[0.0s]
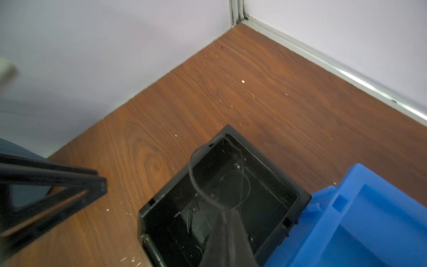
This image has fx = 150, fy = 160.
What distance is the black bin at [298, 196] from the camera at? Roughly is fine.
Approximately 150 mm.
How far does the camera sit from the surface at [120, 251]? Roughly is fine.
222 mm, roughly.
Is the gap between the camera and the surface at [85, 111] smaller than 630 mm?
Yes.
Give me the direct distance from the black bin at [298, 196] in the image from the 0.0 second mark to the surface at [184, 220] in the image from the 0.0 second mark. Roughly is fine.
My estimate is 166 mm.
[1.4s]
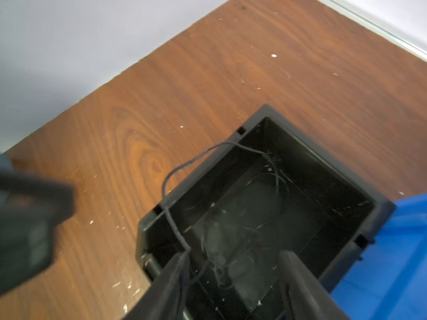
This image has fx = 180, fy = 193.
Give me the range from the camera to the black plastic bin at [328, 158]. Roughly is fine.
Looks like 135 mm.
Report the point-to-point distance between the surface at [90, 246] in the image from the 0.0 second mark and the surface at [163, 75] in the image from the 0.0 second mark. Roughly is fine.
The distance is about 359 mm.
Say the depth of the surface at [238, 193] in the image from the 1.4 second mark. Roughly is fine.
The surface at [238, 193] in the image from the 1.4 second mark sits about 212 mm away.
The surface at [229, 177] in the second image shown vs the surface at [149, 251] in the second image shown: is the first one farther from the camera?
Yes.
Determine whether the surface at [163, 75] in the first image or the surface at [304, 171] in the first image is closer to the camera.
The surface at [304, 171] in the first image.
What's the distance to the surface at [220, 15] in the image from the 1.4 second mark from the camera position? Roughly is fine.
The camera is 353 mm from the surface at [220, 15] in the image from the 1.4 second mark.
